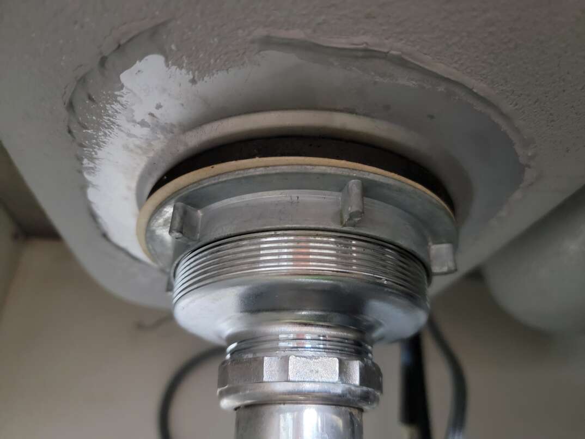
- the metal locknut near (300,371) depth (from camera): 24.6 centimeters
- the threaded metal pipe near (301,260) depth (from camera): 23.7 centimeters
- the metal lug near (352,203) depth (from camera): 23.7 centimeters
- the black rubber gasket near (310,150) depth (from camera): 24.2 centimeters
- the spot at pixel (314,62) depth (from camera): 22.4 centimeters
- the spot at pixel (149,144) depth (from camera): 25.8 centimeters
